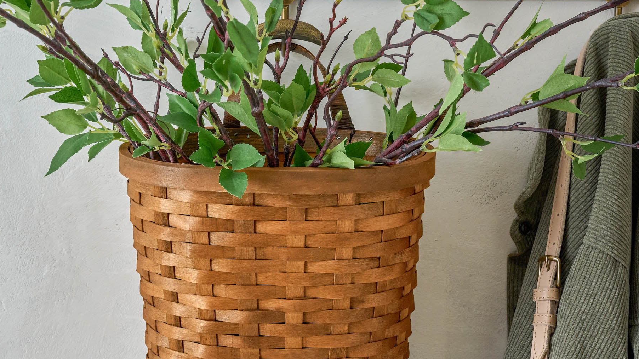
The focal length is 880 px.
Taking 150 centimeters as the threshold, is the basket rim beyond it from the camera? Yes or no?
no

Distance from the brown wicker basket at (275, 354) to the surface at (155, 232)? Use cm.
16.5

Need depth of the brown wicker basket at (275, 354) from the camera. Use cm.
86.0

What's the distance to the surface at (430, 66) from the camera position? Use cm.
101.5

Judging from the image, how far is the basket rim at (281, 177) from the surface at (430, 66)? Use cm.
30.9

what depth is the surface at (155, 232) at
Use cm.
84.7

